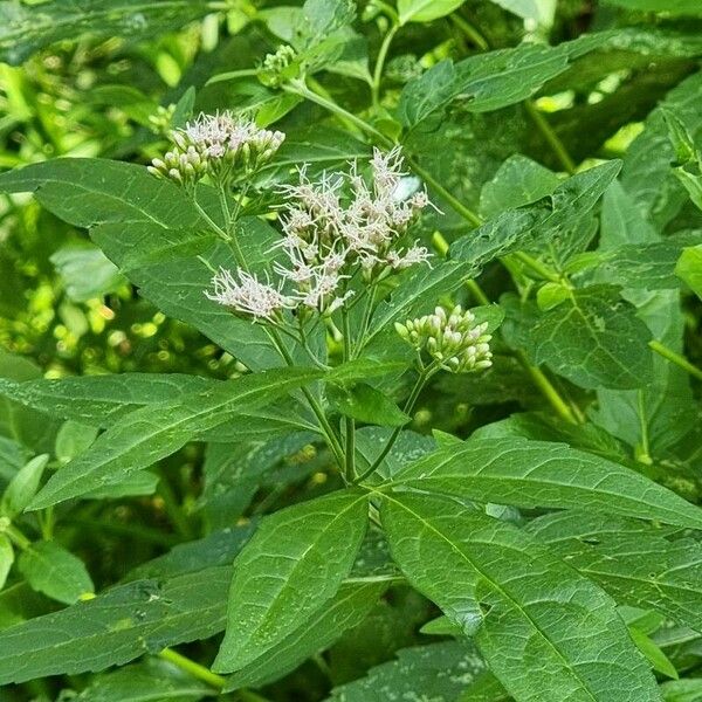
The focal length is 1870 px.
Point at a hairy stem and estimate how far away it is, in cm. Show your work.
Pixel: (349, 420)
Opposite edges: (344, 308), (351, 481)
Span in pixels = √((351 - 344)² + (481 - 308)²) = 173 px
Actual span ≈ 4.3 cm
Distance = focal length × actual span / span in pixels = 1870 × 4.3 / 173 = 46.5 cm
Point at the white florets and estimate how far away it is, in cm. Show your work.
Pixel: (334, 239)
Opposite edges: (238, 309), (422, 192)
Span in pixels = √((422 - 238)² + (309 - 192)²) = 218 px
Actual span ≈ 5.5 cm
Distance = focal length × actual span / span in pixels = 1870 × 5.5 / 218 = 47.2 cm
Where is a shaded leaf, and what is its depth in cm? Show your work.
Pixel: (290, 572)
Opposite edges: (215, 668), (356, 490)
Span in pixels = √((356 - 215)² + (668 - 490)²) = 227 px
Actual span ≈ 5.2 cm
Distance = focal length × actual span / span in pixels = 1870 × 5.2 / 227 = 42.8 cm
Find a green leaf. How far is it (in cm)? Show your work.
Pixel: (164, 432)
Opposite edges: (31, 504), (318, 371)
Span in pixels = √((318 - 31)² + (504 - 371)²) = 316 px
Actual span ≈ 7.2 cm
Distance = focal length × actual span / span in pixels = 1870 × 7.2 / 316 = 42.6 cm
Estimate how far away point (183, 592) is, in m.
0.511
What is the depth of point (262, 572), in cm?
42.4
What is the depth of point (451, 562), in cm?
42.8
